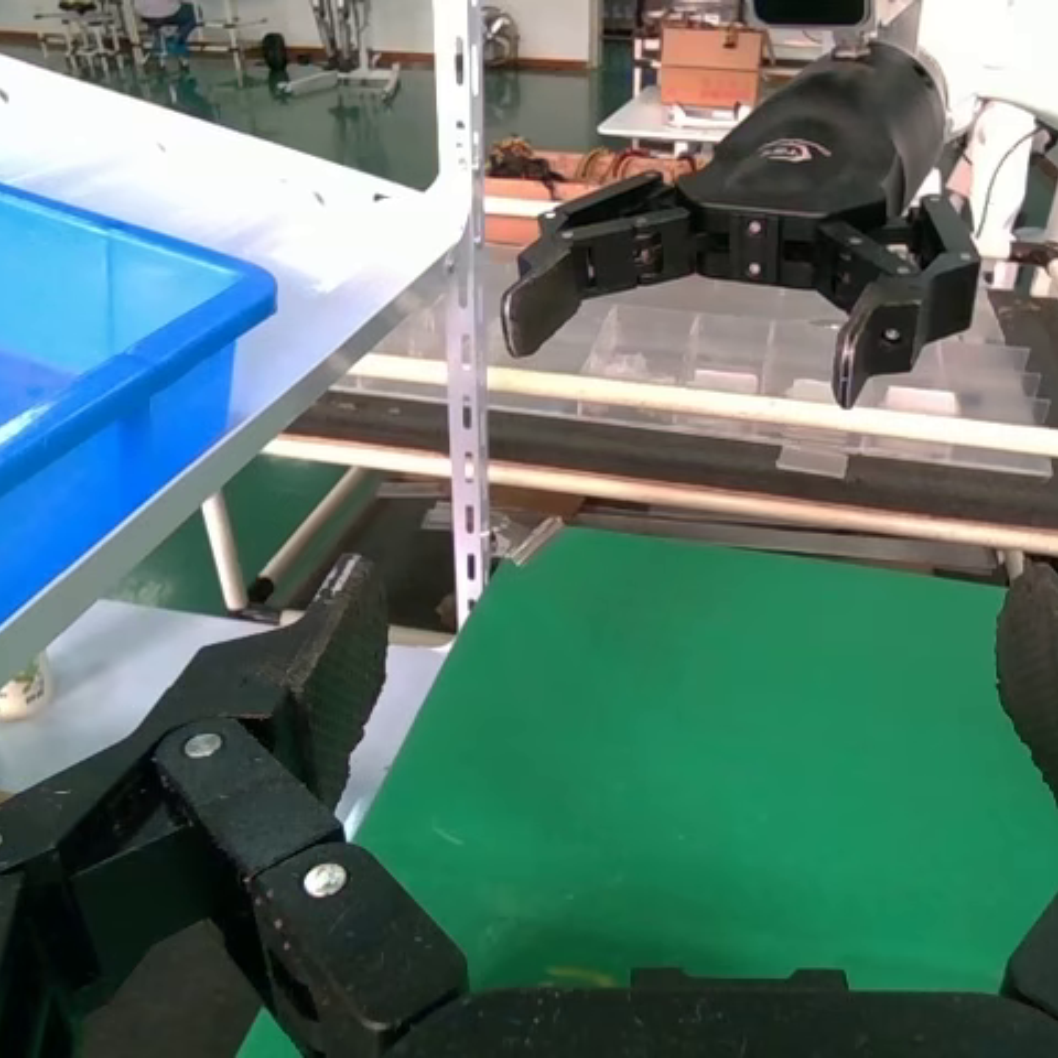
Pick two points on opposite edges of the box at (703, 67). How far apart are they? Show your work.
Actual span ≈ 28.9 cm
Edge pixels: (662, 65), (759, 70)
Apparent span = √((759 - 662)² + (70 - 65)²) = 97 px
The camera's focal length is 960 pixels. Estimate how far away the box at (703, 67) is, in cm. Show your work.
Distance = focal length · actual span / apparent span = 960 · 28.9 / 97 = 286.0 cm
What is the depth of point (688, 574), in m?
0.743
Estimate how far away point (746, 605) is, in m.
0.715
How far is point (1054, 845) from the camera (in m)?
0.545
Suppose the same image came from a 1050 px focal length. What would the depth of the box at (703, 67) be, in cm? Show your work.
Distance = focal length · actual span / apparent span = 1050 · 28.9 / 97 = 312.8 cm
